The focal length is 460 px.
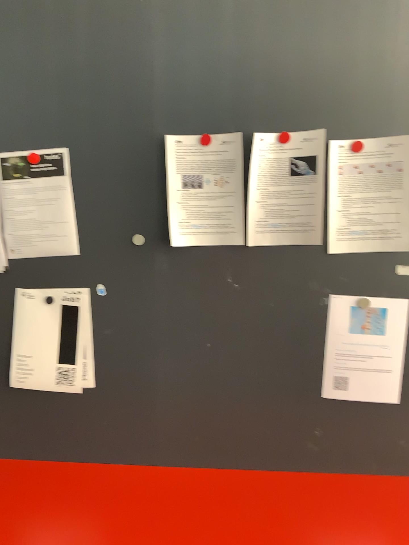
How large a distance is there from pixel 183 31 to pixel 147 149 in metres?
0.32

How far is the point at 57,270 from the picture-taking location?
4.29ft

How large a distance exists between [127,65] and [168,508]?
1.16m

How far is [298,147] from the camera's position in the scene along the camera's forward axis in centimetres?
120

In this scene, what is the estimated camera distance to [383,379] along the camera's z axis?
1279mm

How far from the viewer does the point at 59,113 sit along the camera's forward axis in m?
1.25

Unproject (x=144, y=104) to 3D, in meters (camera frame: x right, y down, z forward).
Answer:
(-0.16, -0.44, 1.23)

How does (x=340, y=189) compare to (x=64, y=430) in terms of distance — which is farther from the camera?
(x=64, y=430)

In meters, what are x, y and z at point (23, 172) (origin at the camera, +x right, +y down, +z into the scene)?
(-0.51, -0.26, 1.28)

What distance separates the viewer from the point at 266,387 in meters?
1.31

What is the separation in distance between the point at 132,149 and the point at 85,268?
1.18ft

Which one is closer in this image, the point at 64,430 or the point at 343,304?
the point at 343,304

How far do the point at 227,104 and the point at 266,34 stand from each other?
0.66 feet

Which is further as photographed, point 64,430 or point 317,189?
point 64,430

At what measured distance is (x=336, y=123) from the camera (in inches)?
47.6

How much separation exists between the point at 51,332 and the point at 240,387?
22.6 inches

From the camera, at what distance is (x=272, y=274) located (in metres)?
1.27

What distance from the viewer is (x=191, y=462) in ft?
4.43

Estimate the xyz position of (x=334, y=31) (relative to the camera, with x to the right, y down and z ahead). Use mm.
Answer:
(336, -604, 1171)

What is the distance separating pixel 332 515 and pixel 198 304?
633 mm

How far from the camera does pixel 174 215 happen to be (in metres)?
1.25
